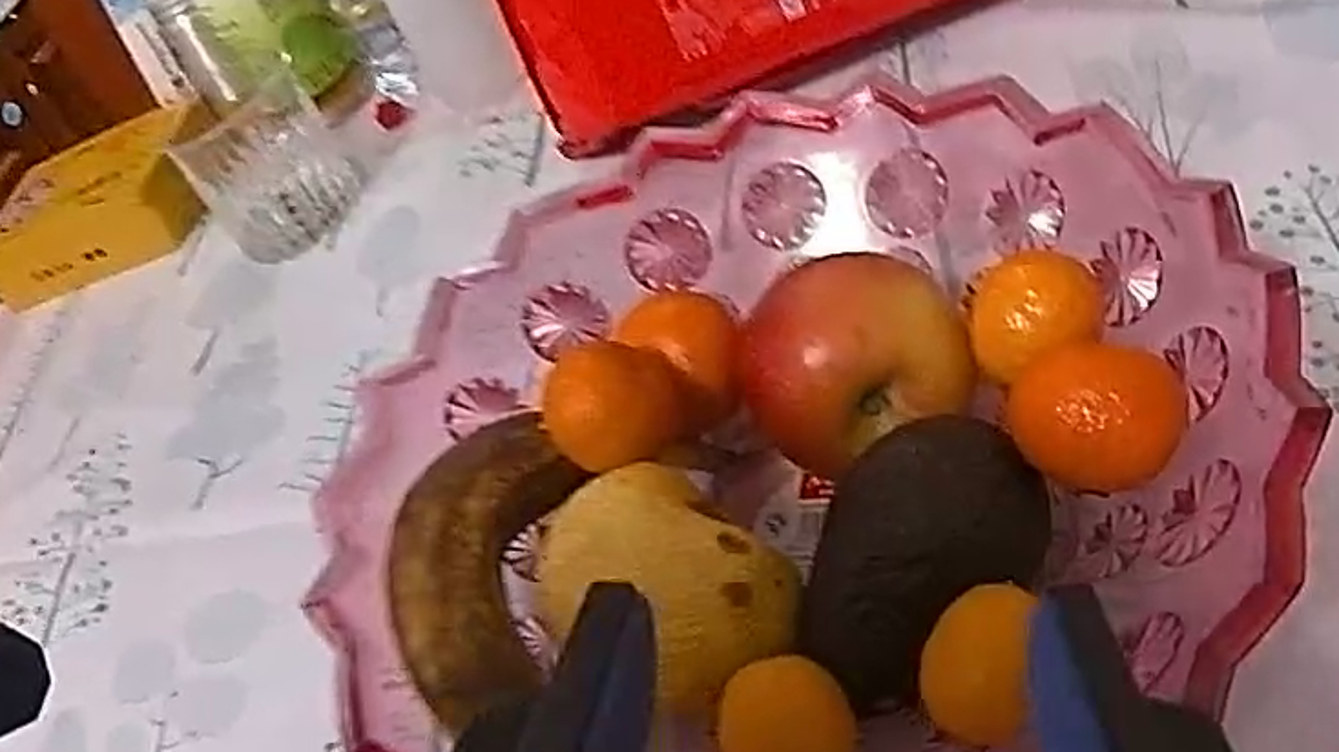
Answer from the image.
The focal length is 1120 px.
Splitting the picture with one vertical line so the brown banana and the tangerine at (1102, 411) land on different sides, which side gets the brown banana: left or right? -> Left.
If the brown banana were turned to face toward the avocado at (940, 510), which way would it face in the image, right or left? -> Right.
Scanning the photo from left to right, which object comes up first: the apple or the tangerine at (1102, 411)? -> The apple.
Pushing it away from the image centre, which direction does the avocado go: right or left? -> Right.
Trimming the picture strip by strip from its bottom, does the avocado survive longer than the apple? -> No.
If a horizontal line swept down the image from its top edge, which would it touch first, the apple or the avocado? -> The apple.
